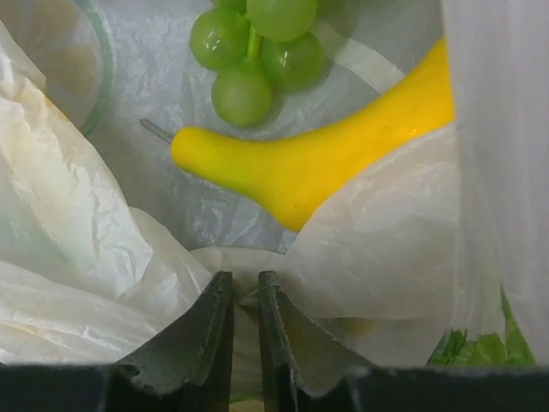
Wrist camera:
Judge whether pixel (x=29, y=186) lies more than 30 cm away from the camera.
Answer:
No
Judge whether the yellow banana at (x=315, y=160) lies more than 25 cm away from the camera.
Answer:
No
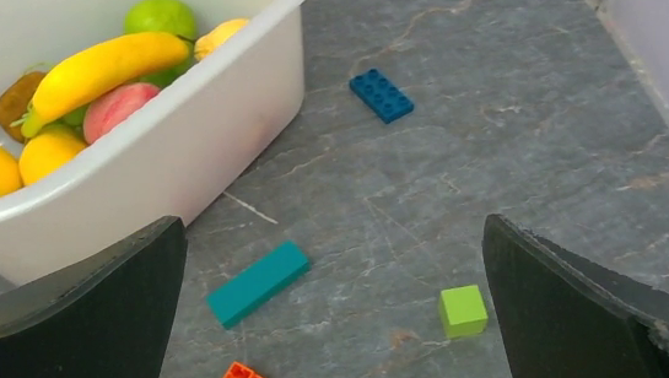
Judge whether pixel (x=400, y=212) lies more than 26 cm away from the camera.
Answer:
Yes
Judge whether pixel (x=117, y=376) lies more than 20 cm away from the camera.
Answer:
No
